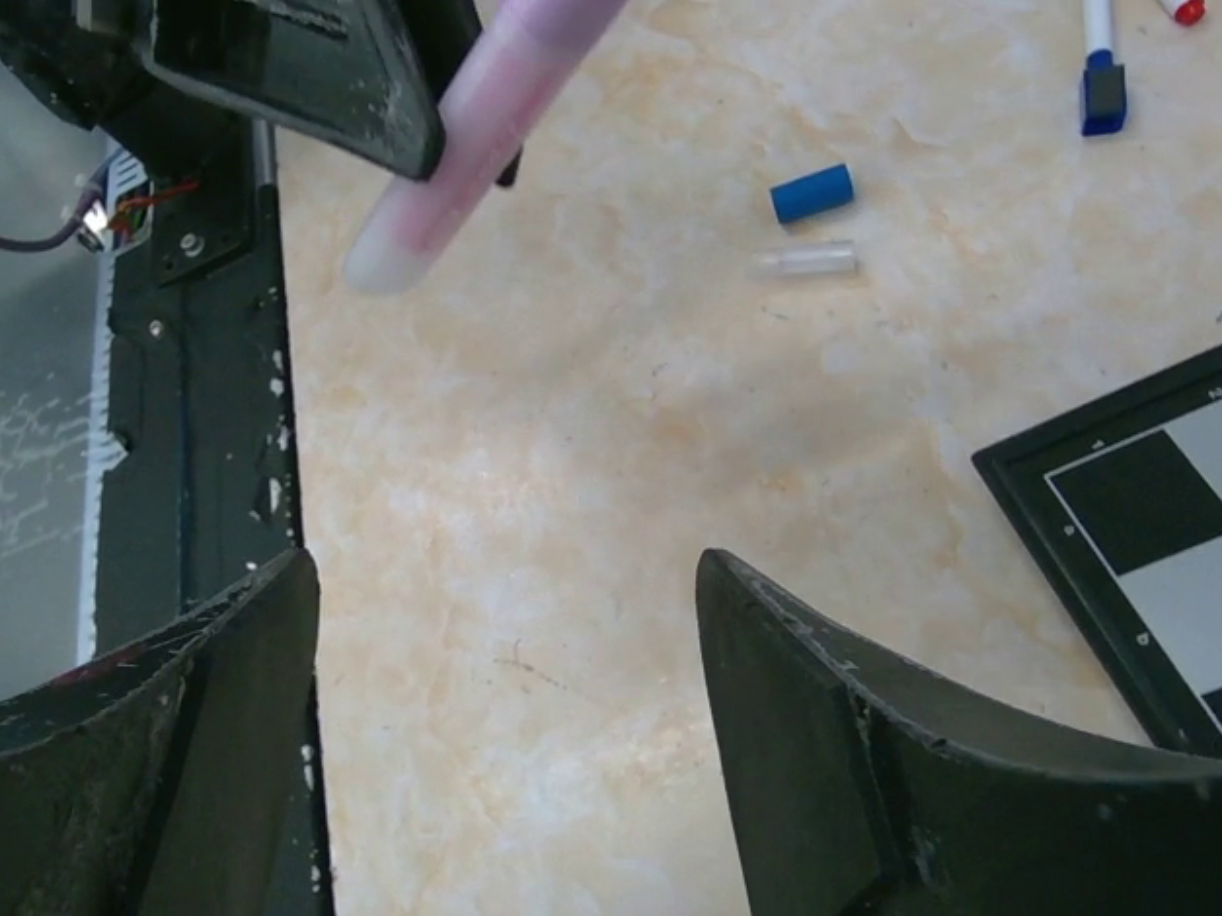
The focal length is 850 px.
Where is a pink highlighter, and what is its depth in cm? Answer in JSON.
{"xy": [486, 92], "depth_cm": 16.9}
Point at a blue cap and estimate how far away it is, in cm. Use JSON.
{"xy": [807, 195], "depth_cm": 34.3}
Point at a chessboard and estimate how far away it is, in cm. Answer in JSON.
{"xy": [1176, 496], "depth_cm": 24.5}
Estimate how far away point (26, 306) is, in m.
0.544
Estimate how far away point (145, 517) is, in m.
0.428
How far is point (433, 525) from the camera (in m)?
0.366
